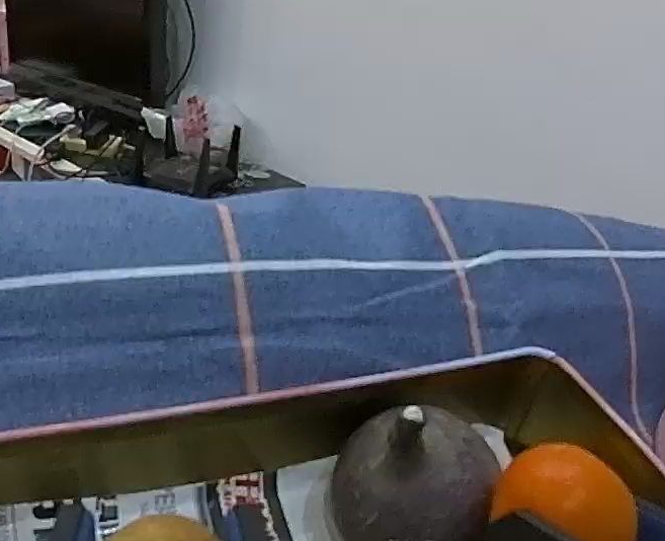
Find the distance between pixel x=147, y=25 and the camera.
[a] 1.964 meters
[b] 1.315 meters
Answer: [b] 1.315 meters
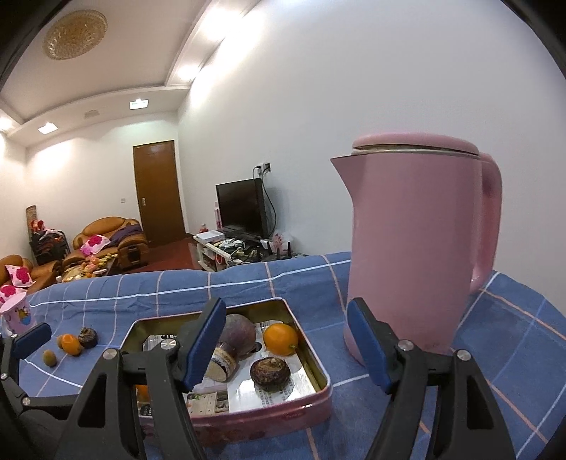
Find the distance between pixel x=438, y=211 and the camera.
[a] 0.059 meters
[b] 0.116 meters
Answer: [b] 0.116 meters
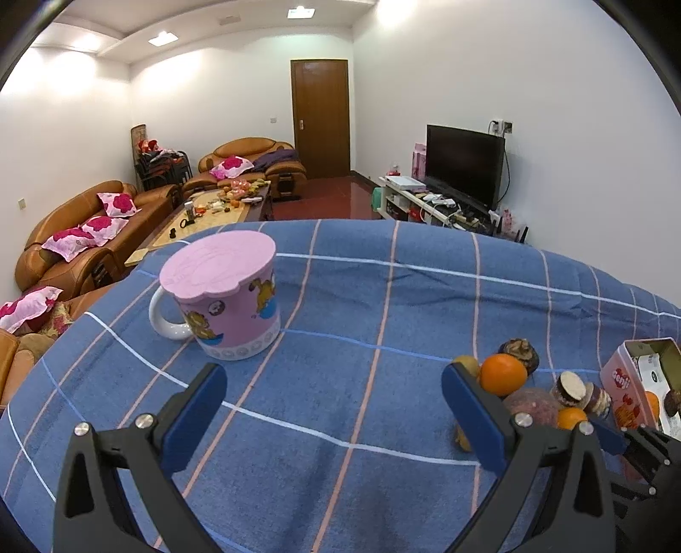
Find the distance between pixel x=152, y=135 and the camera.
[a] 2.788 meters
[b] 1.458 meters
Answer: [a] 2.788 meters
